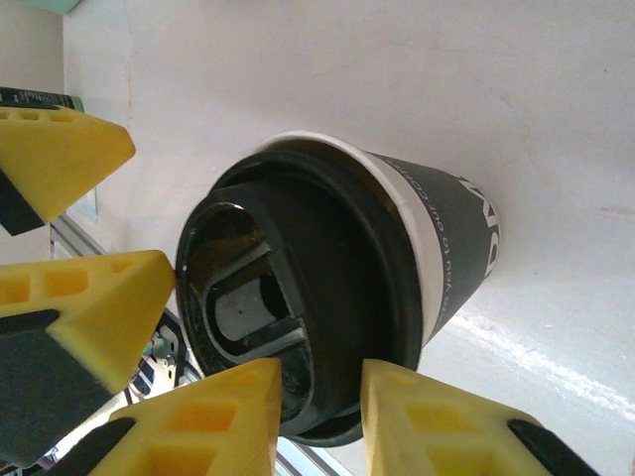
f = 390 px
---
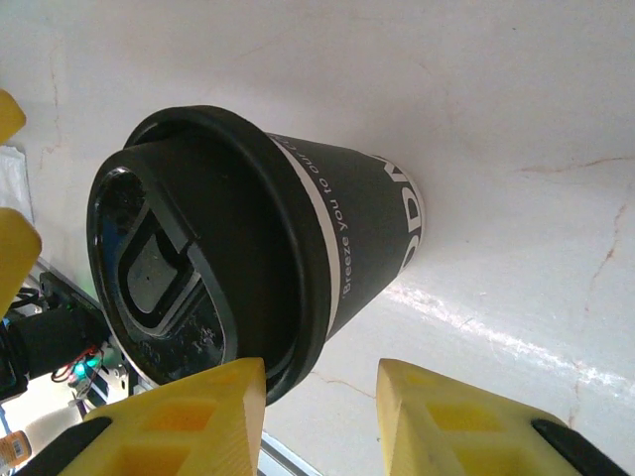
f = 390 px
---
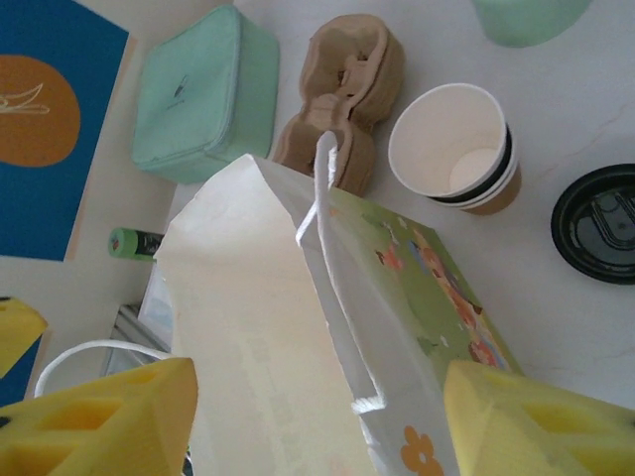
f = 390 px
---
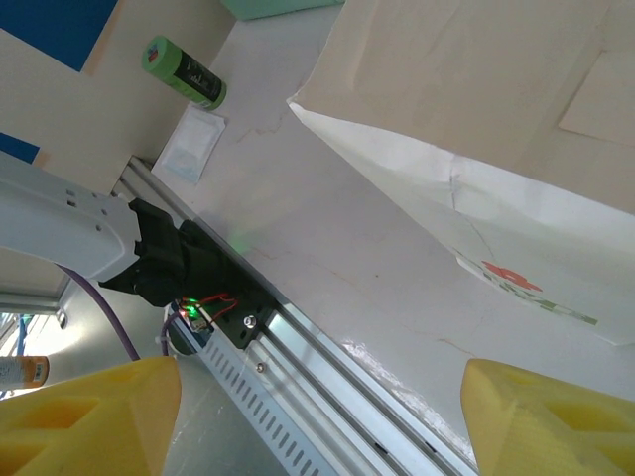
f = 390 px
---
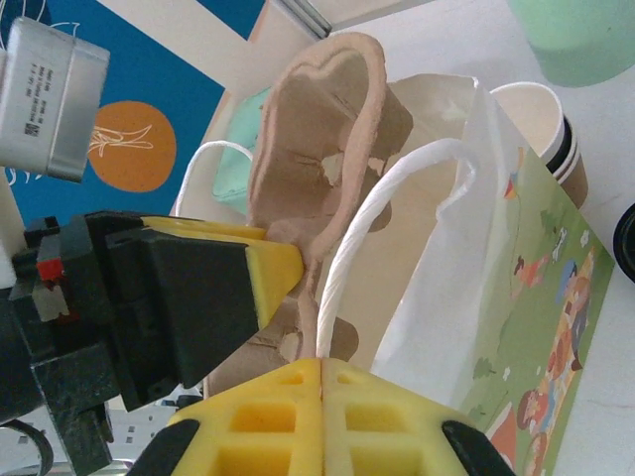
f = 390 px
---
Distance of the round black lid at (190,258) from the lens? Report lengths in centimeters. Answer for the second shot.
8.9 cm

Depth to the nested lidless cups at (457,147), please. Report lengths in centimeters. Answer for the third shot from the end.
36.4 cm

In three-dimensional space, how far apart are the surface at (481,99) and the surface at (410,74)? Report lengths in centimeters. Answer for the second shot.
3.4 cm

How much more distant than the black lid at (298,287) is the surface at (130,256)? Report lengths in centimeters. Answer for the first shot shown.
2.9 cm

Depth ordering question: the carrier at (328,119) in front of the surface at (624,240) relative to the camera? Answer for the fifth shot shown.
Yes

